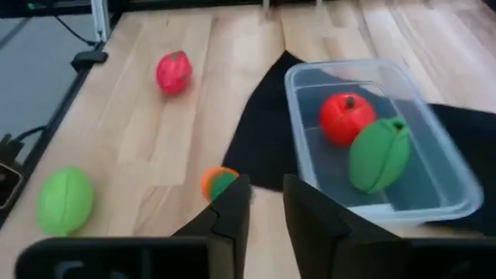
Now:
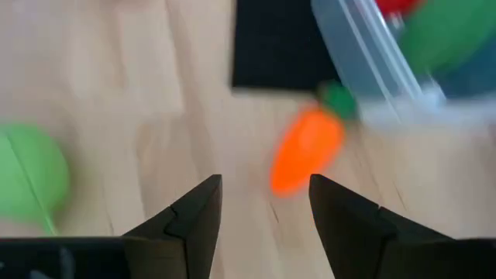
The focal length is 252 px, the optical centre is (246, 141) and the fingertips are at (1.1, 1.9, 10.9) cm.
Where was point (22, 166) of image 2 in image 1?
[66, 194]
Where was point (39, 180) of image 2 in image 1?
[72, 207]
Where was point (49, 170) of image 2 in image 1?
[79, 201]
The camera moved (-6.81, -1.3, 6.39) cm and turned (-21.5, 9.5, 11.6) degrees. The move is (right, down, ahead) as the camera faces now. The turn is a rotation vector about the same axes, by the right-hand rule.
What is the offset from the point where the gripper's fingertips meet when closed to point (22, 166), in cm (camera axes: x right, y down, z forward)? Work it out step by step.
In image 1: (66, 194)
Lens distortion: small, but the shift is too small to rely on once the turn is undone
Depth ≈ 15.4 cm
Right of the camera ≈ -13.9 cm
Down from the camera ≈ 1.5 cm
From the fingertips = (right, down, depth) - fingertips = (-13.9, 1.5, 15.4) - (1.1, 1.9, 10.9) = (-15.0, -0.4, 4.5) cm
Between the fingers? no
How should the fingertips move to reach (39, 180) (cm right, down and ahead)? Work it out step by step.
In image 1: (72, 207)
Lens distortion: small
Without the rotation = (72, 207) rotated by (21.5, -9.5, -11.6) degrees = (24, 154)
Disparity in y = 154 - 180 = -26 px
Pixels from centre = 154 - 141 = 13 px
Depth = (focal length · move down - pixels from centre · move ahead) / disparity = (252 · (-1.3) - 13 · 6.39) / (-26) = (-327.6 - 83.07) / (-26) = -410.67 / (-26) = 15.8 cm
Right of the camera = (x - centre x) · depth / focal length = (39 - 246) · 15.8 / 252 = -13.0 cm
Down from the camera = (y - centre y) · depth / focal length = (180 - 141) · 15.8 / 252 = 2.4 cm
From the fingertips = (right, down, depth) - fingertips = (-13.0, 2.4, 15.8) - (1.1, 1.9, 10.9) = (-14.1, 0.5, 4.9) cm
Between the fingers? no
